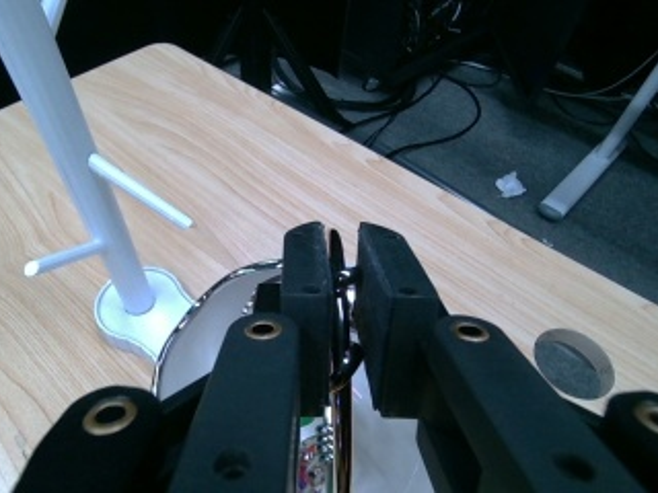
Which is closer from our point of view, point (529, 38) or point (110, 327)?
point (110, 327)

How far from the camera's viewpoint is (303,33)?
58.28 inches

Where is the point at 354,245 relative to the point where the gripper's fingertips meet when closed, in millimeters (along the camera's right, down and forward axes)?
(17, -7, 241)

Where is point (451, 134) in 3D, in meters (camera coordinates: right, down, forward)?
(0.405, -0.373, 1.512)

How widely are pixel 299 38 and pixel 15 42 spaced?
4.852 feet

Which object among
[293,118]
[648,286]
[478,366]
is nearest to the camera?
[478,366]

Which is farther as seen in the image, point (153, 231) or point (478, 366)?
point (153, 231)

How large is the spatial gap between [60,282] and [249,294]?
0.611 ft

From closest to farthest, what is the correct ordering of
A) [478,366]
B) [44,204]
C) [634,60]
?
[478,366] → [44,204] → [634,60]

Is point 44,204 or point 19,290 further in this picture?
point 44,204

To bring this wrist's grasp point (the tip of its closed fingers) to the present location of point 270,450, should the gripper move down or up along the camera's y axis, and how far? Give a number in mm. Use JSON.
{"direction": "down", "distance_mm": 16}

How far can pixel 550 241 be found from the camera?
49.05 inches

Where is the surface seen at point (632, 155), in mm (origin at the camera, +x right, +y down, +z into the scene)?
(976, -296, 1491)

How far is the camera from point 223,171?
398 millimetres

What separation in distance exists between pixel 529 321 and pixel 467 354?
28.0 cm

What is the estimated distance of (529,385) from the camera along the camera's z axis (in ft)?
0.201

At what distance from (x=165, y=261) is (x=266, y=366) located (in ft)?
0.964

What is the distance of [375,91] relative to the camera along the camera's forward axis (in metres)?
1.613

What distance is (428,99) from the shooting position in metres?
1.626

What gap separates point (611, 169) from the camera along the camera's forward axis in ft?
4.734

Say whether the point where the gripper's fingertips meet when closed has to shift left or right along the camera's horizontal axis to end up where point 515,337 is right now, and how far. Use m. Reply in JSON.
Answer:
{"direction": "right", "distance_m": 0.123}

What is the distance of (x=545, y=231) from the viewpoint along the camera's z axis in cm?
126.6

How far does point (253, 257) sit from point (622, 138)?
142.1cm

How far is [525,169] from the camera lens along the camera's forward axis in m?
1.422

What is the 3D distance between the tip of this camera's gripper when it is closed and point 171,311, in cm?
21.2

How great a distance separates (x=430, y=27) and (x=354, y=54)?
29.8 cm

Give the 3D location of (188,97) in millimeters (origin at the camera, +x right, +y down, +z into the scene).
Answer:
(-151, -159, 468)
